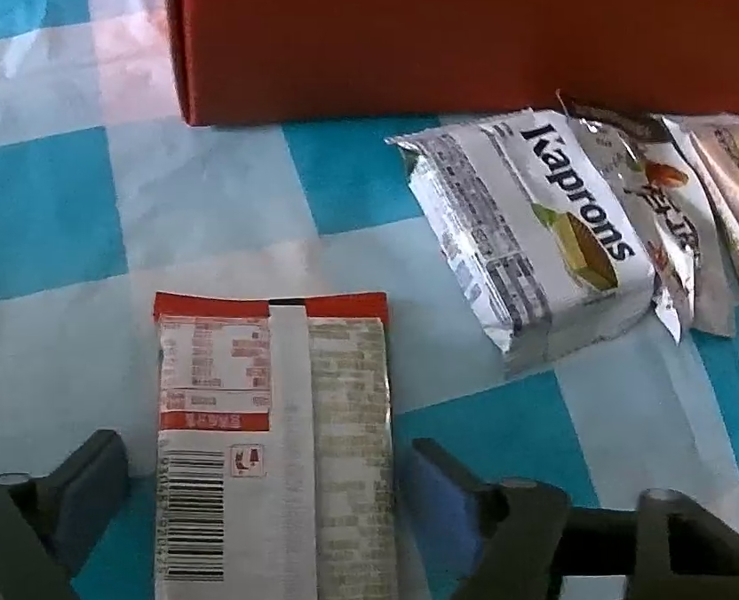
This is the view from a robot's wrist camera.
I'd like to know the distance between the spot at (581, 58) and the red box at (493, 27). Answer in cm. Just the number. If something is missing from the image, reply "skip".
3.9
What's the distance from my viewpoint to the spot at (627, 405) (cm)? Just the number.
18.8
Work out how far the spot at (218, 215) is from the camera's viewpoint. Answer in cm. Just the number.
18.9
